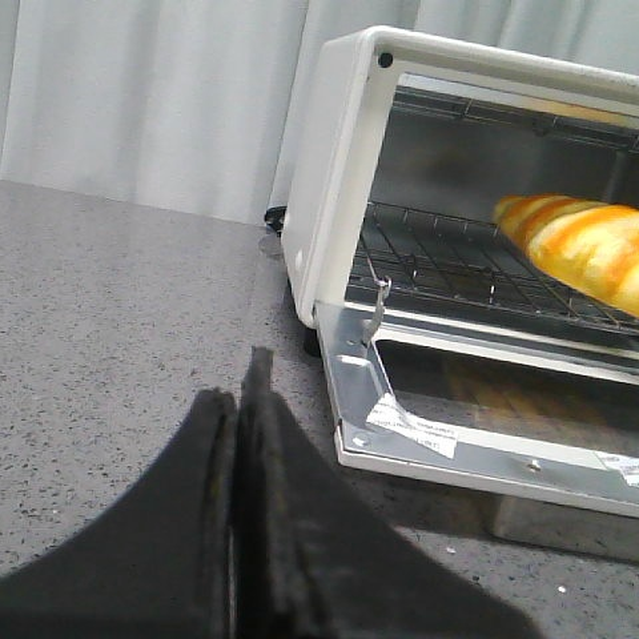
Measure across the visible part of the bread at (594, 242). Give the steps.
Real span: about 5.8 cm
Edges: (574, 288), (612, 205)
Span in the image = sqrt((612 - 574)^2 + (288 - 205)^2) = 91 px
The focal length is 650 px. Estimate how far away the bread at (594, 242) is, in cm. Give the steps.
Depth = focal length * real span / span in the image = 650 * 5.8 / 91 = 41.4 cm
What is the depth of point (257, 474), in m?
0.10
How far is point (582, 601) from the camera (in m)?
0.25
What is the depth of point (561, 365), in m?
0.39
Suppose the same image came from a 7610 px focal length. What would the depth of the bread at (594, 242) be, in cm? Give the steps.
Depth = focal length * real span / span in the image = 7610 * 5.8 / 91 = 485.0 cm
